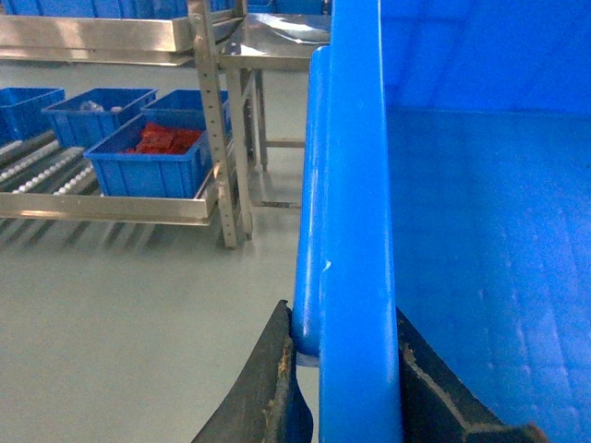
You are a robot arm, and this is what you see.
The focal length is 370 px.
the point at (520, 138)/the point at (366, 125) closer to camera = The point at (366, 125)
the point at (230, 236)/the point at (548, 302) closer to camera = The point at (548, 302)
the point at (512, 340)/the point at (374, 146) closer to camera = The point at (374, 146)
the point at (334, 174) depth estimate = 8.8 centimeters
